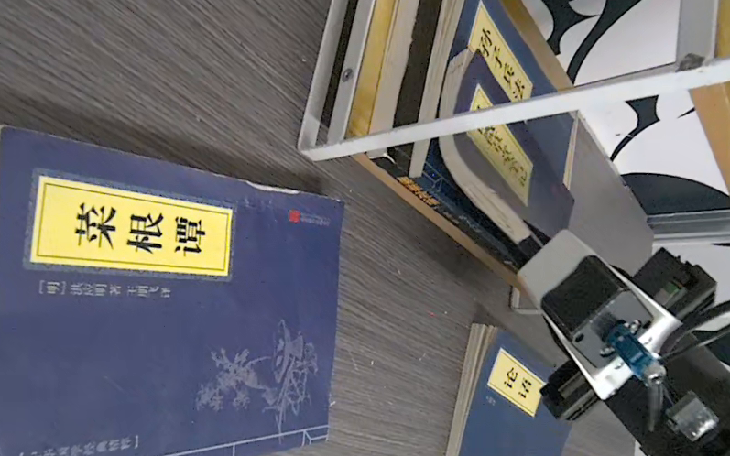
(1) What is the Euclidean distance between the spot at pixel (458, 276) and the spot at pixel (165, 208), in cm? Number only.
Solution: 27.3
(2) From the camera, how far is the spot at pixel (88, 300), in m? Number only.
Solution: 0.242
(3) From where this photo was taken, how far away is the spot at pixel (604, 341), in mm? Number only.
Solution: 254
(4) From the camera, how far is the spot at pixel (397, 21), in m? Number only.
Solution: 0.358
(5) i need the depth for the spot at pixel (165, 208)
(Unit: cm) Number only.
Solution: 26.9
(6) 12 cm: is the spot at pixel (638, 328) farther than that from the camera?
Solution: yes
